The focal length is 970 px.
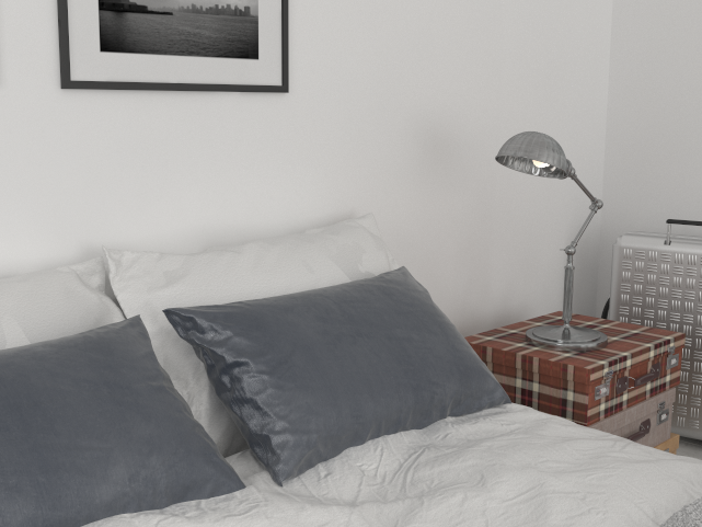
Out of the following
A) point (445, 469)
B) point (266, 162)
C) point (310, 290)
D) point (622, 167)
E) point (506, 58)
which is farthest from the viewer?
point (622, 167)

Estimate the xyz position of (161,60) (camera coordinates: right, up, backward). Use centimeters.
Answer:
(-49, 52, -251)

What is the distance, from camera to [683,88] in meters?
3.93

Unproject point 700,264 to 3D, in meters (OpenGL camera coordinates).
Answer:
(1.33, 0.00, -3.67)

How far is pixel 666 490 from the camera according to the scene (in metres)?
1.97

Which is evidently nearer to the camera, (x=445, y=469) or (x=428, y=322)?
(x=445, y=469)

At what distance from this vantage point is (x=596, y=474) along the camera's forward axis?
202cm

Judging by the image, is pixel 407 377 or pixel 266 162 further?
pixel 266 162

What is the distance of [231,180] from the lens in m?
2.73

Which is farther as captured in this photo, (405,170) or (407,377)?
(405,170)

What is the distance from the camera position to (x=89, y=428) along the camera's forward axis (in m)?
1.77

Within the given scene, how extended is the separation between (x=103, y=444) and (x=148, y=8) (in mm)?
1196

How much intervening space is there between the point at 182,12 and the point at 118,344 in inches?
38.8

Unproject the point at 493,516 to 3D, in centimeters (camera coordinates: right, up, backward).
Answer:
(28, -50, -189)

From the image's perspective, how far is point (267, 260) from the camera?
2.50 metres

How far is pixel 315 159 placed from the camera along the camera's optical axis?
296 centimetres

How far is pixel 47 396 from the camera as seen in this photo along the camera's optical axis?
178 centimetres

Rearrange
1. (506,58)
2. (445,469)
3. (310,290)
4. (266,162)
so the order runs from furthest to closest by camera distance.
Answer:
(506,58)
(266,162)
(310,290)
(445,469)

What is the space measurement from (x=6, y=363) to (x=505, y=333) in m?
1.92

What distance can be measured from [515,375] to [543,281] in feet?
3.16

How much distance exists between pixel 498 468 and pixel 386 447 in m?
0.29

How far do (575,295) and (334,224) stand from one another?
1.55 m

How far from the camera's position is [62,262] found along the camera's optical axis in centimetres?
238
